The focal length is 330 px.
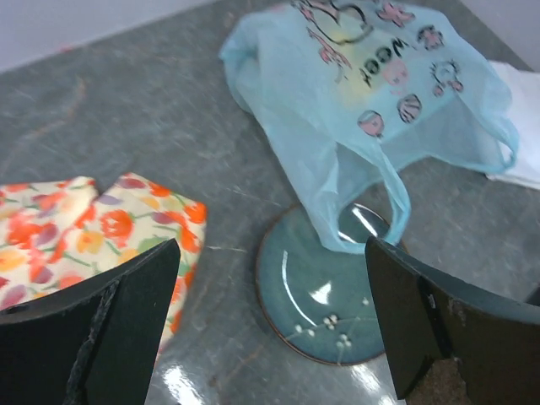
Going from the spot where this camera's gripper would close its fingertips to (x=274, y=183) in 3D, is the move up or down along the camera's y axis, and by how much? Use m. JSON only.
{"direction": "up", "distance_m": 0.047}

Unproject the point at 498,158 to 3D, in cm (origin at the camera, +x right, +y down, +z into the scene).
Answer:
(36.5, -7.4, 53.5)

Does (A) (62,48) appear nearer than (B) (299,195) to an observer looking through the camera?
No

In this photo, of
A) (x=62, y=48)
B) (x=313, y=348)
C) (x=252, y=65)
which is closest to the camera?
(x=313, y=348)

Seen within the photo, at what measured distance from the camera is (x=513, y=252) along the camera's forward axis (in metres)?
0.507

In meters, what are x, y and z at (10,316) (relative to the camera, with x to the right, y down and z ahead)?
(-0.054, 0.023, 0.067)

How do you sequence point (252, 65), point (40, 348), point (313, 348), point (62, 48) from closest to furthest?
point (40, 348) < point (313, 348) < point (252, 65) < point (62, 48)

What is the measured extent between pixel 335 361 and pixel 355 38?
0.448 meters

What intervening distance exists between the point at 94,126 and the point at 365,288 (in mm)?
437

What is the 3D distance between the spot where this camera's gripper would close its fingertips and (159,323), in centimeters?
5.6

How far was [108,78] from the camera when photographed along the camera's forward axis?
19.53 inches

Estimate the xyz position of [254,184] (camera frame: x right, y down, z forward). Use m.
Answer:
(-0.029, -0.027, 0.475)

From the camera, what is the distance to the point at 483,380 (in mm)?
66

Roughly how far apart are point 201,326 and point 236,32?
15.90 inches

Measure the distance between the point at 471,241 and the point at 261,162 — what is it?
34.2cm

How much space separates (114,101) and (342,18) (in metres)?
0.360

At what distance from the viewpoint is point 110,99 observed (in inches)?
19.10

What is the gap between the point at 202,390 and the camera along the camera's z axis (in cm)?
37.3

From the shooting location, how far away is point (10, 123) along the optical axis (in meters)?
0.446

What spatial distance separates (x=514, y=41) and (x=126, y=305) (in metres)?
0.903

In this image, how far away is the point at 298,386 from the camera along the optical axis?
0.391 m

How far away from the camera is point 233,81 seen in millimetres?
519

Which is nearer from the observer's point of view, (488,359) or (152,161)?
(488,359)

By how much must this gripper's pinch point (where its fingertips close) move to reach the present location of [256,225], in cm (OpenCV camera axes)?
(-2.4, 1.2, 30.4)

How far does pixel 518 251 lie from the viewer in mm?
509

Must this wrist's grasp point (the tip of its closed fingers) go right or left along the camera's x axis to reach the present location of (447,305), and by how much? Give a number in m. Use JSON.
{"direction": "right", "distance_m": 0.043}

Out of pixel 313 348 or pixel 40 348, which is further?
pixel 313 348
